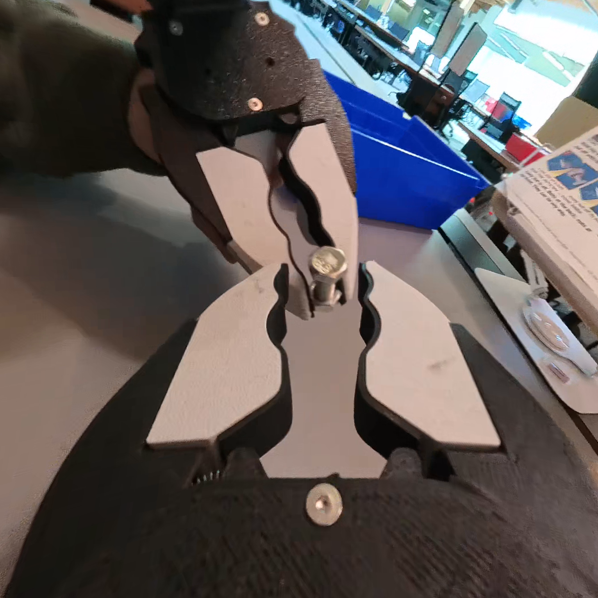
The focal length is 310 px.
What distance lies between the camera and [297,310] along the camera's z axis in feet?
0.522

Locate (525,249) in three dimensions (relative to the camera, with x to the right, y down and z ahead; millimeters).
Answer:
(274, -61, 355)

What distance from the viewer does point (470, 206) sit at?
244.9cm

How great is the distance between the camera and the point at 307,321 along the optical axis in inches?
10.10

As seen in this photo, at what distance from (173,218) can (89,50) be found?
115mm

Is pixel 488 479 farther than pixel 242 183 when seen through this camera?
No

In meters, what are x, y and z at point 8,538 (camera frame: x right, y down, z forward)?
(-0.105, 0.087, 0.128)

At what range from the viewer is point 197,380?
7.8 cm

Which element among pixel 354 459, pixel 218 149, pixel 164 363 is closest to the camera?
pixel 164 363

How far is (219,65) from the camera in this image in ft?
0.452

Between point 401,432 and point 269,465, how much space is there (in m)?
0.133

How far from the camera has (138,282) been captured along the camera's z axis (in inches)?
8.52

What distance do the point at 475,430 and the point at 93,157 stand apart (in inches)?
9.82

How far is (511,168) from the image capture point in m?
1.611

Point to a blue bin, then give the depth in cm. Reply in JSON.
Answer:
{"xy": [394, 169], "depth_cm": 35.3}

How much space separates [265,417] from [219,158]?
11.7cm

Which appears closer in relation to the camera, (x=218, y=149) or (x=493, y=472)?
(x=493, y=472)

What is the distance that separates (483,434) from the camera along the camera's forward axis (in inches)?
2.48
